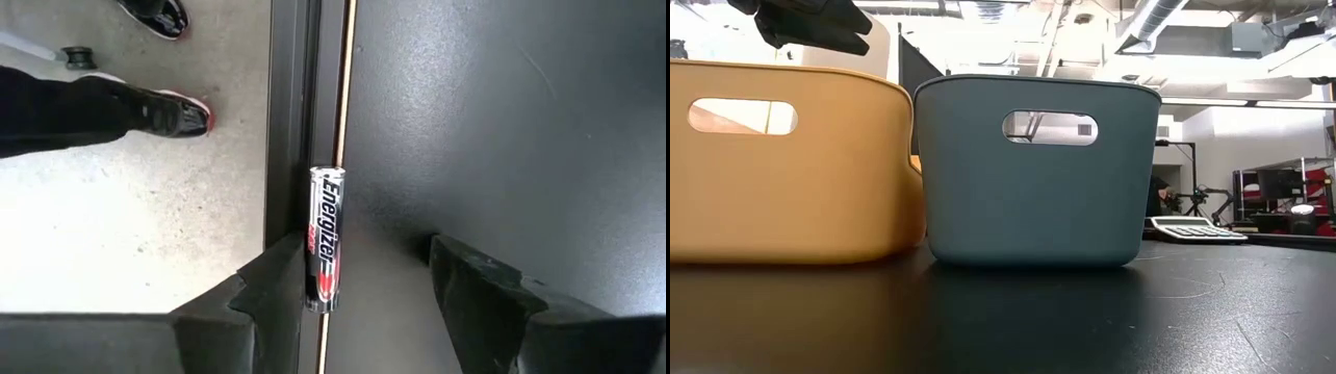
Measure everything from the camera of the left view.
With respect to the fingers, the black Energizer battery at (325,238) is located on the left.
